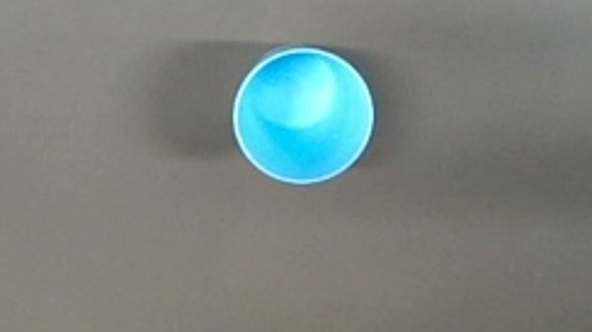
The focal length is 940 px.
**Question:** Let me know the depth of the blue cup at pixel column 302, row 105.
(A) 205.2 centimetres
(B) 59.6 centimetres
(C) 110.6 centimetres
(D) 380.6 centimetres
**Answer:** (B)

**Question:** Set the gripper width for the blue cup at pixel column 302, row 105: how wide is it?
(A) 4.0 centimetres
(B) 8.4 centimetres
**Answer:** (B)

